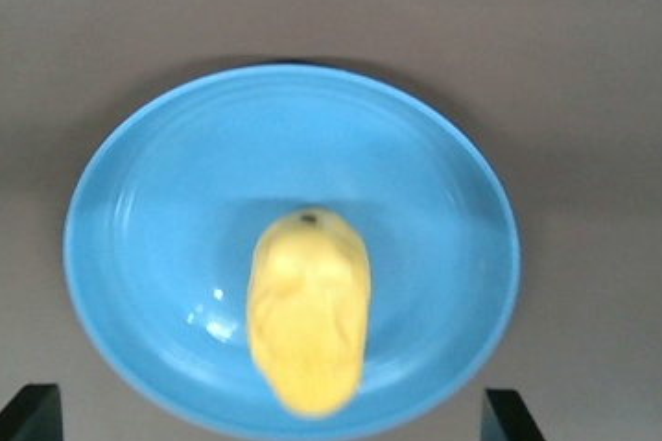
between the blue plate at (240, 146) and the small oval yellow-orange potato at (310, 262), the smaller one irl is the small oval yellow-orange potato.
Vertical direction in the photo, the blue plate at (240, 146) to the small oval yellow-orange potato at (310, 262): down.
